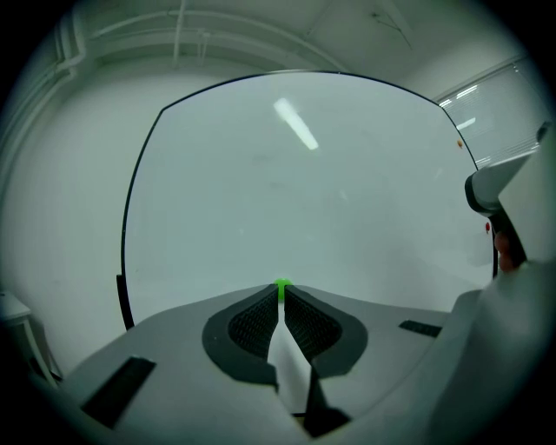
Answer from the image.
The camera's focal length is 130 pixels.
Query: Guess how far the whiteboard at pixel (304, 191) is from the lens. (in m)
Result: Roughly 0.193 m
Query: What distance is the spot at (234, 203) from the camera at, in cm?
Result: Roughly 19.9 cm
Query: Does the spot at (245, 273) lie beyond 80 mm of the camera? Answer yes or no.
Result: Yes
